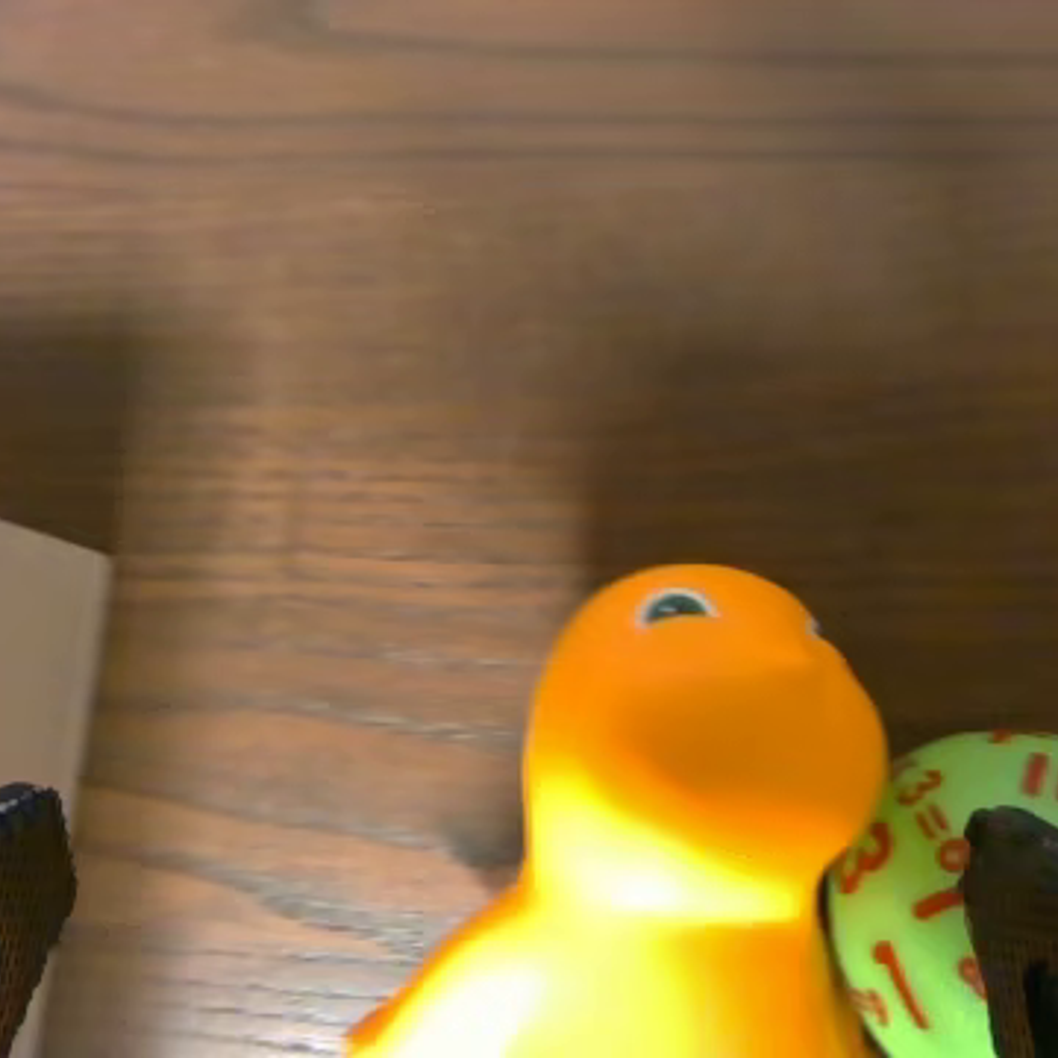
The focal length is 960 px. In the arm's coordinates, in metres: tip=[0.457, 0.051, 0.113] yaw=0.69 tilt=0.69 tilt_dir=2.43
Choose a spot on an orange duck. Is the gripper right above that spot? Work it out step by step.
Orange duck: pixel (680, 794)
Spot straight below the gripper: (565, 834)
Gap right in the picture ≈ 0.019 m
Gap up in the picture ≈ 0.007 m
Picture right, in the arm's axes = (cos(yaw), sin(yaw)) = (cos(0.69), sin(0.69)) = (0.771, 0.637)
Picture up, in the arm's axes = (-sin(yaw), cos(yaw)) = (-0.637, 0.771)
Move = gap right × picture right + gap up × picture up = 0.019 × (0.771, 0.637) + 0.007 × (-0.637, 0.771) = (0.010, 0.017) m
New position = tip + move = (0.457, 0.051) + (0.010, 0.017) = (0.467, 0.068) m
Distance to move = √(0.010² + 0.017²) = 0.01972 m
Lined up (within 0.02 m)? 0.01972 < 0.02, so yes
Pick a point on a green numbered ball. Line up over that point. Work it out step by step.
Green numbered ball: pixel (1009, 771)
Spot straight below the gripper: (565, 834)
Gap right in the picture ≈ 0.072 m
Gap up in the picture ≈ 0.010 m
Picture right, in the arm's axes = (cos(yaw), sin(yaw)) = (cos(0.69), sin(0.69)) = (0.771, 0.637)
Picture up, in the arm's axes = (-sin(yaw), cos(yaw)) = (-0.637, 0.771)
Move = gap right × picture right + gap up × picture up = 0.072 × (0.771, 0.637) + 0.010 × (-0.637, 0.771) = (0.049, 0.054) m
New position = tip + move = (0.457, 0.051) + (0.049, 0.054) = (0.506, 0.105) m
Distance to move = √(0.049² + 0.054²) = 0.073 m
Lined up before the move (within 0.02 m)? 0.073 ≥ 0.02, so no
